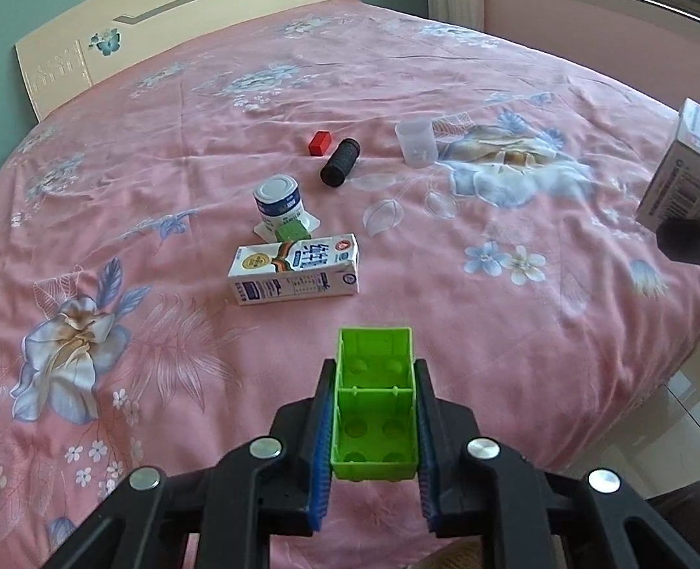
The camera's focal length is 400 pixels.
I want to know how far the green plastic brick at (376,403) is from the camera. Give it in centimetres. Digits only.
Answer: 10.5
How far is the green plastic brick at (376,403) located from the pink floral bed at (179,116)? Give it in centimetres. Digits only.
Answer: 97.3
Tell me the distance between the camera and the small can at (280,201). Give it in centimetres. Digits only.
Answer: 41.3
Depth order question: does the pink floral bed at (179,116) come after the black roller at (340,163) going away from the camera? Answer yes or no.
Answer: Yes
